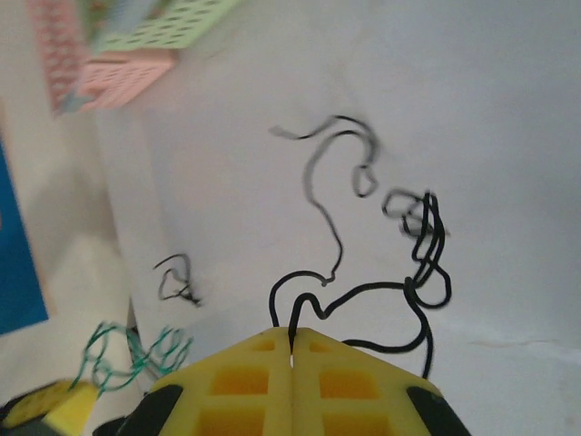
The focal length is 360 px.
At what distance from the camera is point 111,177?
0.605m

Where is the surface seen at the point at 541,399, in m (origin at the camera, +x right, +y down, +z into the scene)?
(0.111, 0.080, 0.156)

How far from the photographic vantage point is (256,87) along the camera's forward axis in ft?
0.854

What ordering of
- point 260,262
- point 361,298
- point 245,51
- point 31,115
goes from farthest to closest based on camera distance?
1. point 31,115
2. point 260,262
3. point 245,51
4. point 361,298

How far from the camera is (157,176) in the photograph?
17.39 inches

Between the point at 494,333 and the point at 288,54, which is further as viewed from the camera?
the point at 288,54

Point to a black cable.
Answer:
(427,263)

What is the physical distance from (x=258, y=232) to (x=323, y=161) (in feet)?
0.326

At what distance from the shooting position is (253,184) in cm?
28.9

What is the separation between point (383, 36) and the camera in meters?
0.177

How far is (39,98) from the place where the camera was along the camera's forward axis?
65.0cm

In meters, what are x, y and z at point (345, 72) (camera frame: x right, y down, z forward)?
(0.032, -0.081, 0.198)

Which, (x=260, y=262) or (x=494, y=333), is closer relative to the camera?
(x=494, y=333)

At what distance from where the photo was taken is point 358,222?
0.703 ft

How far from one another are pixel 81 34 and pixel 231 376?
1.023 feet

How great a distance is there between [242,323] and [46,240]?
1.713 ft

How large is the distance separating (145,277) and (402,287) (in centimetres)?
47.9

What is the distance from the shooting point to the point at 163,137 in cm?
40.3
